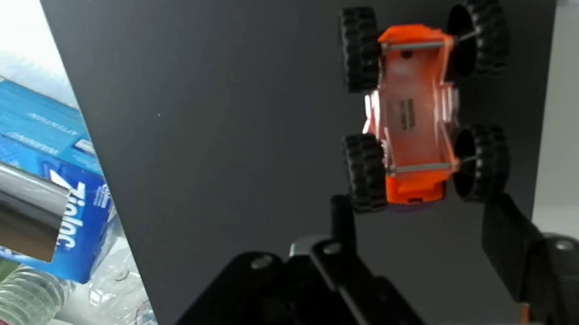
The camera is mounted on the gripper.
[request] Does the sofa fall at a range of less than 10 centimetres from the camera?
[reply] no sofa visible
[request] Is the gap between the camera and the spot at <497, 236> smaller than 6 centimetres?
[reply] no
[request] If I'm looking through this camera, how far away is the toy monster truck? A rough figure will do.
[reply] about 15 centimetres
[request] What is the depth value of the spot at <227, 212>? A rough figure will do.
[reply] about 23 centimetres
